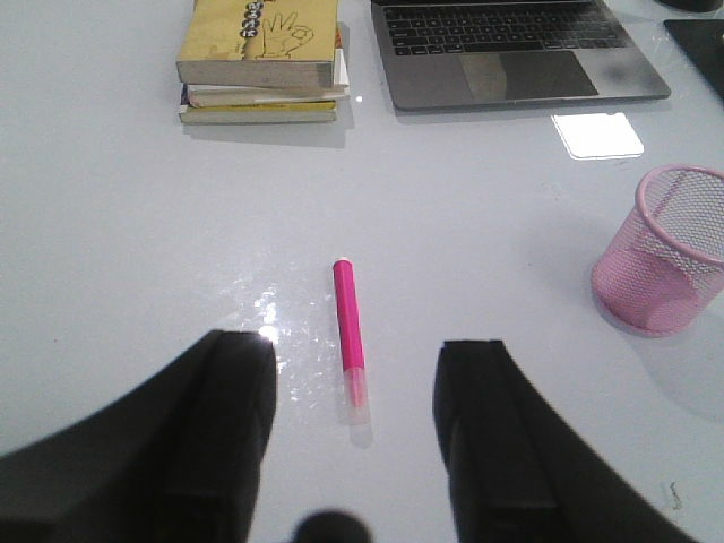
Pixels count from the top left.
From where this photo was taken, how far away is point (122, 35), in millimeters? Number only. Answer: 645
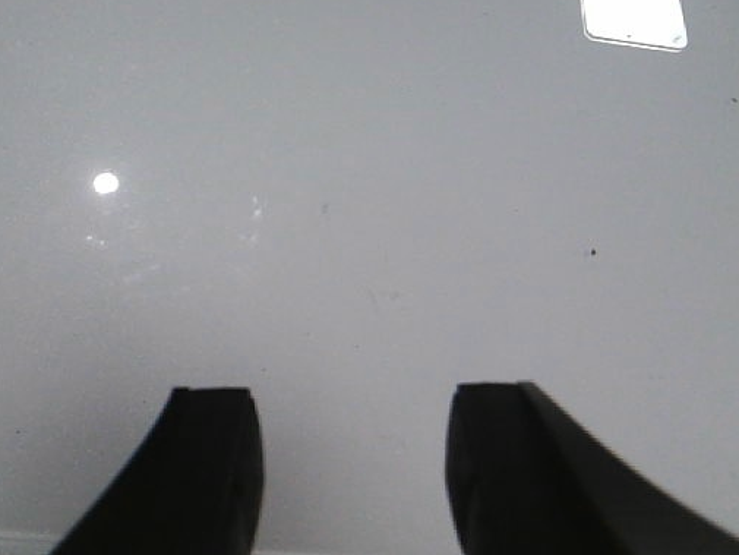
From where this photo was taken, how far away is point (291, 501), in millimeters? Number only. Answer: 328
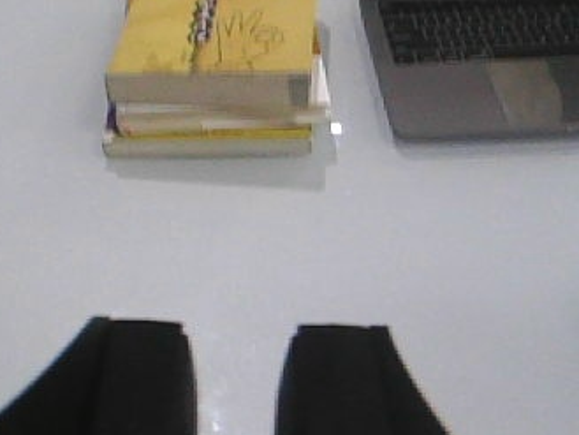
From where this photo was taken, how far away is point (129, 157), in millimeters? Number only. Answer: 629
